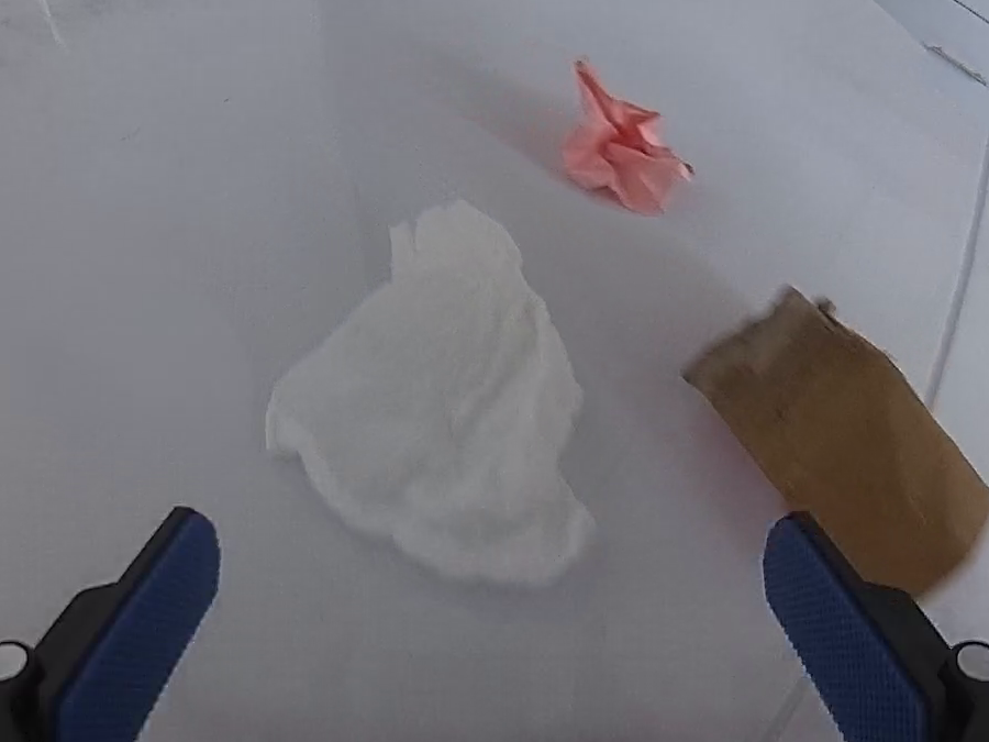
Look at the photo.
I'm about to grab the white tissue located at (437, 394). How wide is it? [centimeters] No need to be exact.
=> 8 centimeters.
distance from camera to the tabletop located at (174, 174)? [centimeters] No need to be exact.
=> 24 centimeters.
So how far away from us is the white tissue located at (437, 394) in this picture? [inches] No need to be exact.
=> 7 inches.
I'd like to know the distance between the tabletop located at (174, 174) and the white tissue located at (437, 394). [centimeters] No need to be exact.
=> 15 centimeters.
